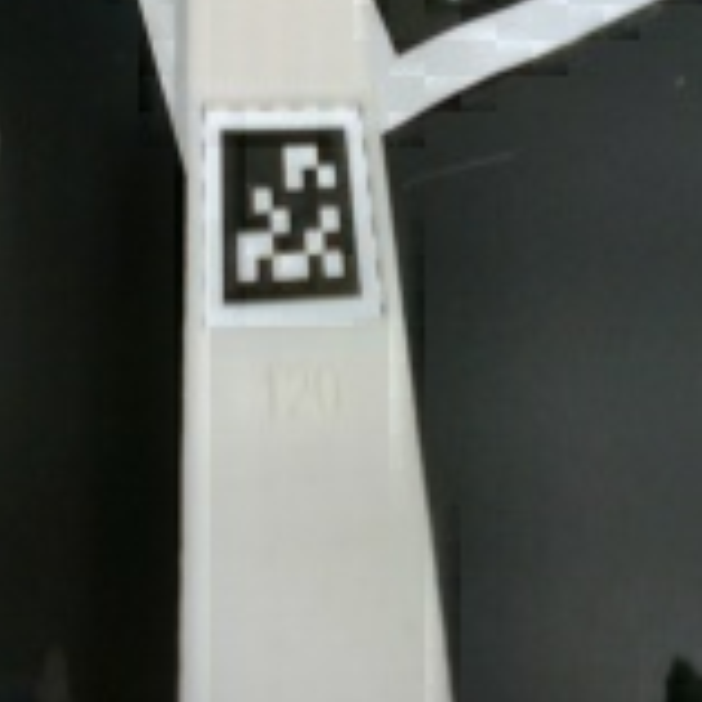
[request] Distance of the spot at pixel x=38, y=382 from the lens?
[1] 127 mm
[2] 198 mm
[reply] [1] 127 mm
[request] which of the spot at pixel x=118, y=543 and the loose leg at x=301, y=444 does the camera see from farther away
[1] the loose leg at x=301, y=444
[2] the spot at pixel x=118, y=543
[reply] [2] the spot at pixel x=118, y=543
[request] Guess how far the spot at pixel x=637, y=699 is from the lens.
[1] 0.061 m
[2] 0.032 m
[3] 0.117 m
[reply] [3] 0.117 m
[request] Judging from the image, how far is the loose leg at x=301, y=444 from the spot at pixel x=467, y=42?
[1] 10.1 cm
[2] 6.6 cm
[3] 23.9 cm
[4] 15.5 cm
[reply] [1] 10.1 cm
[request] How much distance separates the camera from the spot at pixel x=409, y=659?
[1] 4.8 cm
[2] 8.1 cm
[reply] [2] 8.1 cm
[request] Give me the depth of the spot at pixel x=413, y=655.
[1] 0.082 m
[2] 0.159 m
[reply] [1] 0.082 m
